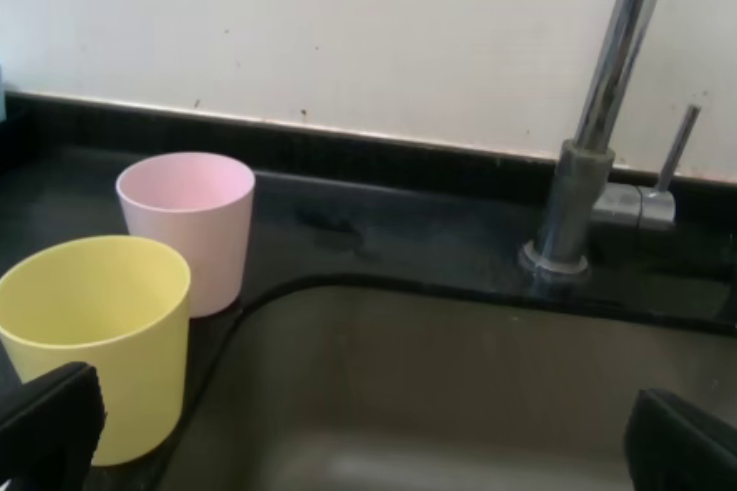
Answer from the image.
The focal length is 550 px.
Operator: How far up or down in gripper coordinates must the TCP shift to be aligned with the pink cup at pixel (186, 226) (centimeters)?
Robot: down: 6.8 cm
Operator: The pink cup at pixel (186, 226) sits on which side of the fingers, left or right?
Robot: left
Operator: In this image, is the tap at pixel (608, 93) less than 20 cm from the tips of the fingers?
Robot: no
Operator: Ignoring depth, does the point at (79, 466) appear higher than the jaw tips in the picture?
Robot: no
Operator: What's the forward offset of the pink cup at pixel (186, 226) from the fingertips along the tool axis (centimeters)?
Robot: 18.3 cm
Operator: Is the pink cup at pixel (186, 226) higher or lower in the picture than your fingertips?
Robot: higher
